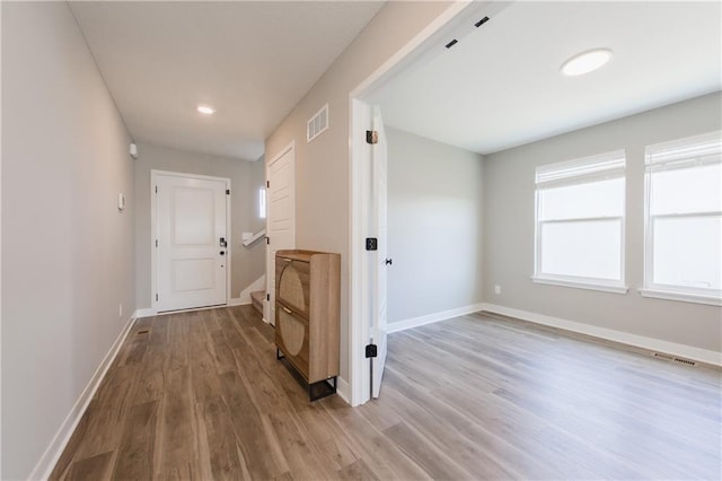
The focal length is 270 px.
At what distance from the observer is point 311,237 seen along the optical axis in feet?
7.88

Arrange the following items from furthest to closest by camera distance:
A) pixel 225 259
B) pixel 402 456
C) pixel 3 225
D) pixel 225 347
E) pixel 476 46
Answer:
pixel 225 259 → pixel 225 347 → pixel 476 46 → pixel 402 456 → pixel 3 225

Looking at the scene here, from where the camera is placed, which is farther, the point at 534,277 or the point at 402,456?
the point at 534,277

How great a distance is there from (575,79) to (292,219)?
2.82 m

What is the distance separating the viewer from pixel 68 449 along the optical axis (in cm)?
142

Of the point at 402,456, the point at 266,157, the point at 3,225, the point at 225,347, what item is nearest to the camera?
the point at 3,225

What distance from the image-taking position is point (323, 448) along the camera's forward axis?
1445mm

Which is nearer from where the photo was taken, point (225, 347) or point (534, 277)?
point (225, 347)

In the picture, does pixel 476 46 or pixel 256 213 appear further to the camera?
pixel 256 213

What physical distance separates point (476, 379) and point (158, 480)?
2.08m

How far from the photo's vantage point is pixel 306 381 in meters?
2.01

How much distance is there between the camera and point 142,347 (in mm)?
2805

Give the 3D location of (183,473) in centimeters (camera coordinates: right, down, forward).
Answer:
(-83, 109, 128)

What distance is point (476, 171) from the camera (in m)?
4.31

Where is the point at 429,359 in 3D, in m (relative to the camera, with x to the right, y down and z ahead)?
(0.64, 1.12, 2.57)

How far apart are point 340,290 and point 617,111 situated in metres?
3.47

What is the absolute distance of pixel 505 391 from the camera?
203cm

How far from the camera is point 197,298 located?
4.30 m

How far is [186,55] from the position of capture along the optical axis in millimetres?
2023

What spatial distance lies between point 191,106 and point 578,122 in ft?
14.0

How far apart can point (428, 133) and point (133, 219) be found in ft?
13.7

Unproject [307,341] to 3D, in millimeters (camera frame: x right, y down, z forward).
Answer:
(-374, 705, 1908)

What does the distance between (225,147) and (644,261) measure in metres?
5.43
